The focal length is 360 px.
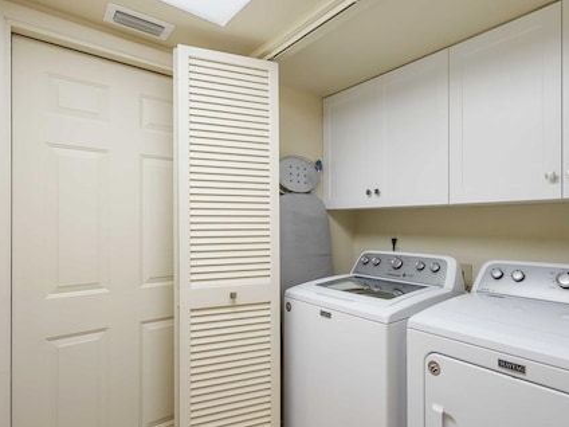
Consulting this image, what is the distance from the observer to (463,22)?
4.94 feet

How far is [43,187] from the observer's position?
1644 millimetres

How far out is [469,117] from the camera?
1.60 m

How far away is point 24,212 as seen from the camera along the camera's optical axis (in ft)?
5.25

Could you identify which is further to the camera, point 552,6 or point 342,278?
point 342,278

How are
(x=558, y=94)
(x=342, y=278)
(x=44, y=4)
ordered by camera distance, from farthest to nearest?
(x=342, y=278)
(x=44, y=4)
(x=558, y=94)

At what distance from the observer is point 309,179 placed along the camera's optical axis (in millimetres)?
2365

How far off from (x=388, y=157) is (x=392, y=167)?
64mm

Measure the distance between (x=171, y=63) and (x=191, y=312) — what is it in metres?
1.23

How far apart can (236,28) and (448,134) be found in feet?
3.66

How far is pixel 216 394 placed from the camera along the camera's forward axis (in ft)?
5.56

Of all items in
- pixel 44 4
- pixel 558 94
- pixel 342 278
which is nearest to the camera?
pixel 558 94

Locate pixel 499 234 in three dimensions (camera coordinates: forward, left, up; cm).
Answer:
(181, -116, -11)

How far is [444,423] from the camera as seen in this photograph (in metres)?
1.19

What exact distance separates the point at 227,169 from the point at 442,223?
128cm

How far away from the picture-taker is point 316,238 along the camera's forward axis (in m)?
2.32

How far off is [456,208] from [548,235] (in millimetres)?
484

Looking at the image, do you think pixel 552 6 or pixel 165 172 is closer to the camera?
pixel 552 6

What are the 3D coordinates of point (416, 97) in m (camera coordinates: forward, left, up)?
(1.84, -0.70, 0.61)

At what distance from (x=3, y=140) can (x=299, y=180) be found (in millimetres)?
1447

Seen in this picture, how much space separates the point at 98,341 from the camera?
175 cm

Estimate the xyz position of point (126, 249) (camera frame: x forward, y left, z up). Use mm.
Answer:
(1816, 751, -176)

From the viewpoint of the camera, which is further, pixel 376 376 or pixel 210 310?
pixel 210 310
